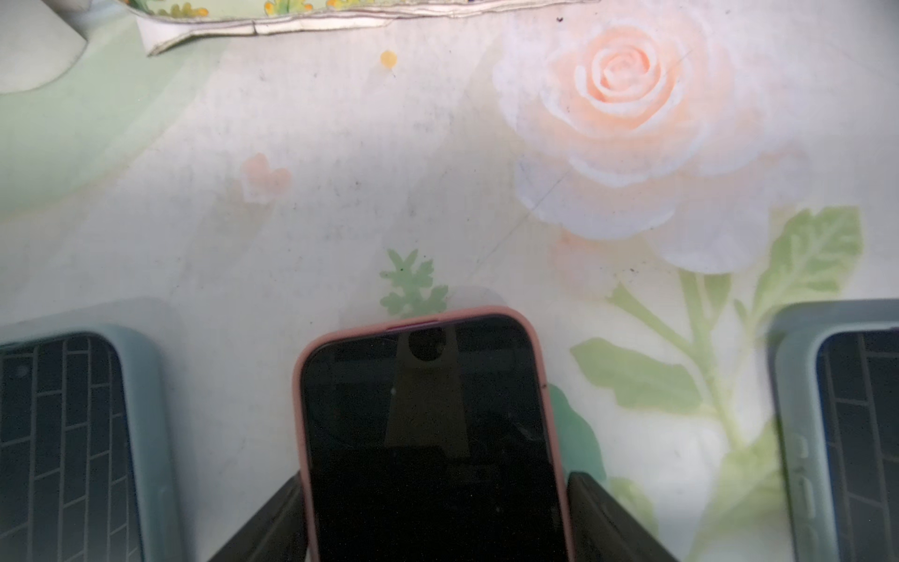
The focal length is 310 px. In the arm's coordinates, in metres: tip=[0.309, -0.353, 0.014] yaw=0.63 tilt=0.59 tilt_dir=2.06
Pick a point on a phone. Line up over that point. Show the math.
Phone: at (432, 467)
Spot straight below the gripper: (439, 479)
Error right in the picture ~ -0.002 m
Error up in the picture ~ 0.007 m
Picture right, in the arm's axes = (cos(yaw), sin(yaw)) = (cos(0.63), sin(0.63)) = (0.808, 0.589)
Picture up, in the arm's axes = (-sin(yaw), cos(yaw)) = (-0.589, 0.808)
Move = error right * picture right + error up * picture up = -0.002 * (0.808, 0.589) + 0.007 * (-0.589, 0.808) = (-0.006, 0.004) m
New position = tip + move = (0.309, -0.353) + (-0.006, 0.004) = (0.303, -0.349) m
Length of the move = sqrt((-0.006)**2 + 0.004**2) = 0.007 m
Lined up before the move (within 0.02 m)? 0.007 < 0.02, so yes
